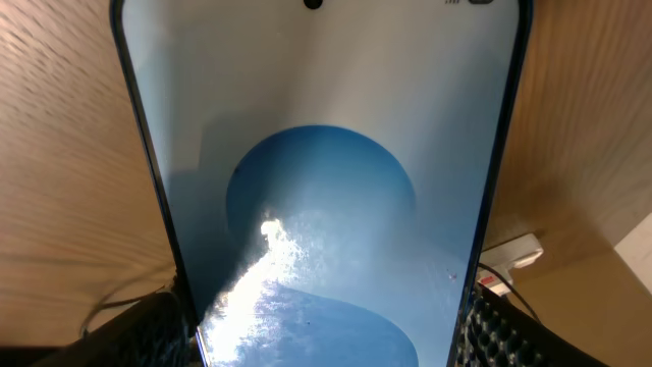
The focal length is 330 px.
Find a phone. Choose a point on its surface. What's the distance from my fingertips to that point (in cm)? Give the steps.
Where the fingertips would meet: at (325, 301), depth ≈ 9.5 cm
Phone: at (322, 107), depth ≈ 6.8 cm
Forward = object depth - fingertip depth = 6.8 - 9.5 = -2.7 cm
Right of the fingertips ≈ 0.0 cm
Down from the fingertips ≈ -4.9 cm
Total distance = √(forward² + right² + down²) = √((-2.7)² + 0.0² + (-4.9)²) = 5.6 cm
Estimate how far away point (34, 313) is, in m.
0.272
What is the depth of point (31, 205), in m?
0.170
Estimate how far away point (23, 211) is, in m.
0.172
